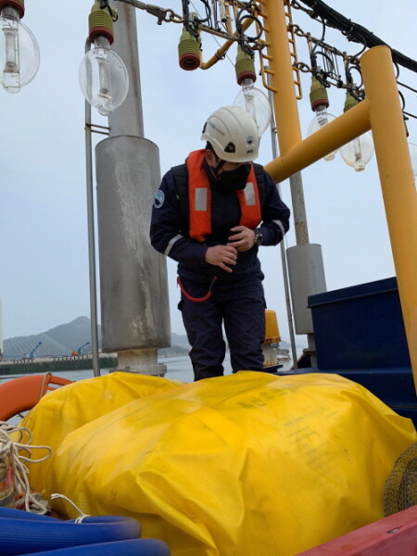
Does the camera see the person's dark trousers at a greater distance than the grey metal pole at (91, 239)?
Nope
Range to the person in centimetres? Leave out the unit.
317
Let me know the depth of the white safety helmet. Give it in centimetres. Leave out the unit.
292
